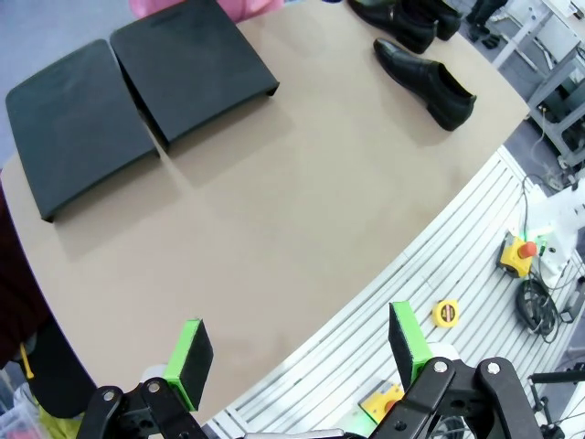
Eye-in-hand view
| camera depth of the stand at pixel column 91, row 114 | 17.0 in |
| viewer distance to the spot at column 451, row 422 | 22.4 in |
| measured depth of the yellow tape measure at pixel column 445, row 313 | 25.7 in |
